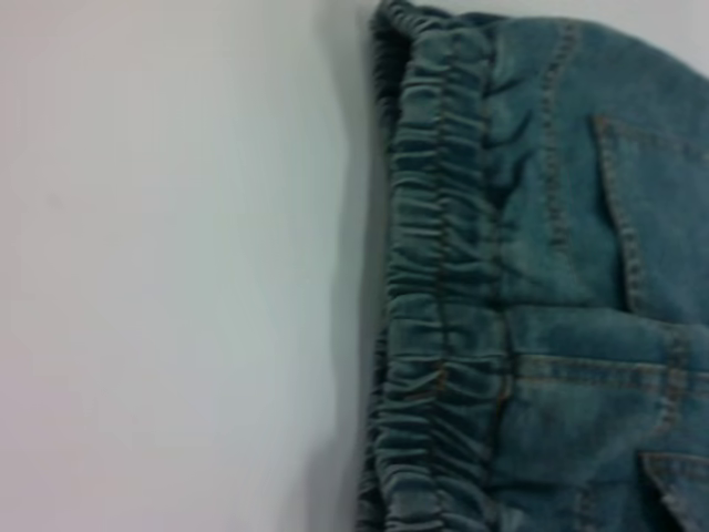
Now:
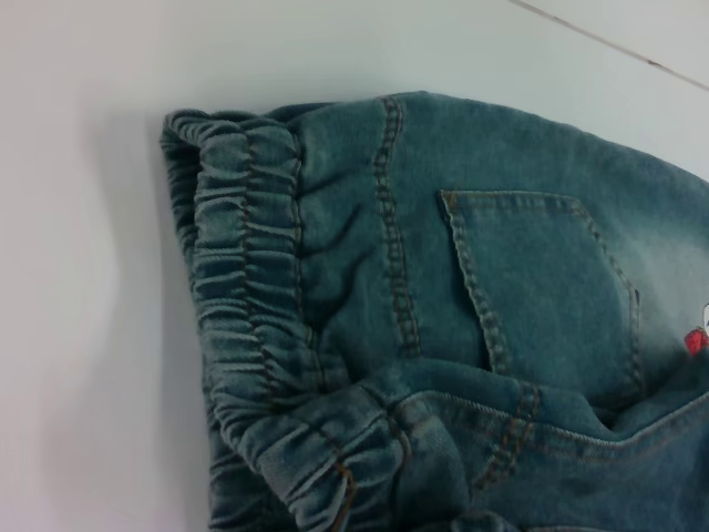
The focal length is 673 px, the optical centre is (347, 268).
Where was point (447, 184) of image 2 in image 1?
[598, 110]
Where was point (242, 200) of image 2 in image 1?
[441, 90]
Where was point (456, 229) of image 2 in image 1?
[605, 151]
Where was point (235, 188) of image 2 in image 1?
[437, 79]
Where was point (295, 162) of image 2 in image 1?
[486, 63]
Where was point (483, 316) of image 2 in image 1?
[624, 230]
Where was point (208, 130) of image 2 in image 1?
[424, 24]
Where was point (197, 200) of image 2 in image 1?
[405, 84]
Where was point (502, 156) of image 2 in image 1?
[649, 95]
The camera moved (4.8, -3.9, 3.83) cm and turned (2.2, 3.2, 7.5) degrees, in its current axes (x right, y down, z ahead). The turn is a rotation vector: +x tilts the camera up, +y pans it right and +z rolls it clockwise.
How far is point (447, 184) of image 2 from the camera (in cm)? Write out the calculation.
Same point in image 1: (598, 110)
Lens distortion: small
Without the rotation = (598, 110) rotated by (-2.2, -3.2, -7.5) degrees = (534, 112)
Disparity in x = 534 - 447 = 87 px
Pixels from centre = 534 - 347 = 187 px
Depth = (focal length * move right - pixels from centre * move ahead) / disparity = (673 * 4.8 - 187 * 3.83) / 87 = (3230.4 - 716.21) / 87 = 2514.19 / 87 = 28.9 cm
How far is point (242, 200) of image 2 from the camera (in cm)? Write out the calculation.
Same point in image 1: (441, 90)
Lens distortion: small
Without the rotation = (441, 90) rotated by (-2.2, -3.2, -7.5) degrees = (380, 110)
Disparity in x = 380 - 242 = 138 px
Pixels from centre = 380 - 347 = 33 px
Depth = (focal length * move right - pixels from centre * move ahead) / disparity = (673 * 4.8 - 33 * 3.83) / 138 = (3230.4 - 126.39) / 138 = 3104.01 / 138 = 22.5 cm
